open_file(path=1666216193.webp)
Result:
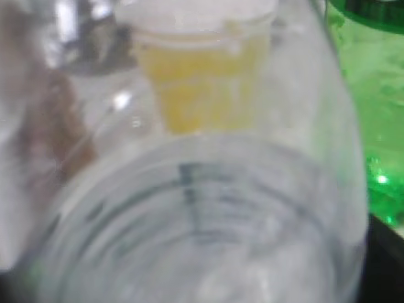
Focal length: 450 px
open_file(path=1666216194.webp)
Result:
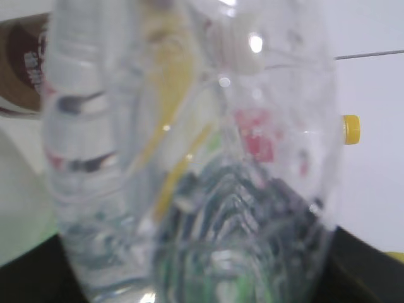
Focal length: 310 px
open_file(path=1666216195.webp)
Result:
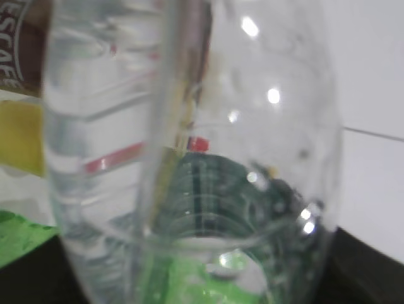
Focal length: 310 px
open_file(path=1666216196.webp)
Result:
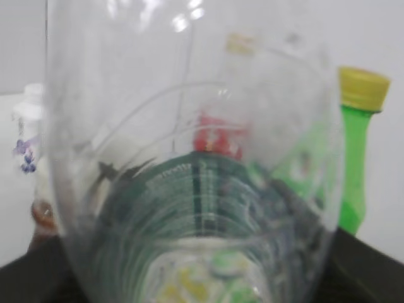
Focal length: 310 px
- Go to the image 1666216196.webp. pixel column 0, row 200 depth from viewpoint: 30.9cm
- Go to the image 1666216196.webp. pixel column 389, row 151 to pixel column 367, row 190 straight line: 5.0cm
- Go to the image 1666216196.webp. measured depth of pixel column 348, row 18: 32.1cm
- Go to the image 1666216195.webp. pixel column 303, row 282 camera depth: 8.7cm
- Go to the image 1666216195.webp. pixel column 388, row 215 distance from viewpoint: 33.0cm
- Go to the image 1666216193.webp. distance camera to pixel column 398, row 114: 14.6cm
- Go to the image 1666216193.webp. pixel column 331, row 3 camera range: 13.6cm
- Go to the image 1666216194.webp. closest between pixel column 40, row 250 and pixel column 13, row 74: pixel column 40, row 250
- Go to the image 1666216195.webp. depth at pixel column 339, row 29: 33.4cm
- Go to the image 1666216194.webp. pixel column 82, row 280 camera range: 7.4cm
